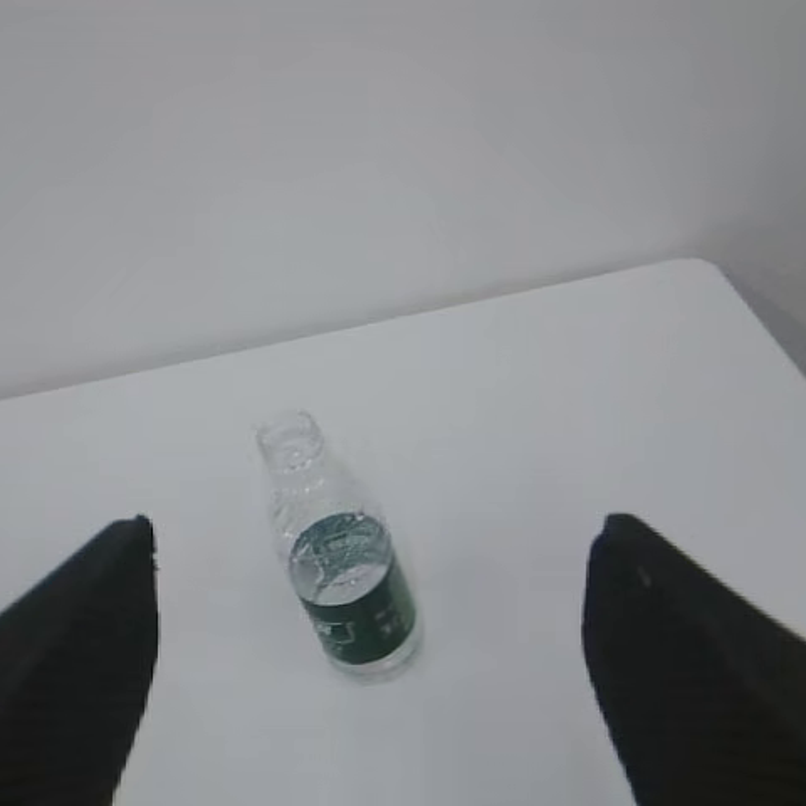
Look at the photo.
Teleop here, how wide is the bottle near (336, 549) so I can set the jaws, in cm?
5.4 cm.
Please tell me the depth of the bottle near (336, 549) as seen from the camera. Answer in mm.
409 mm.
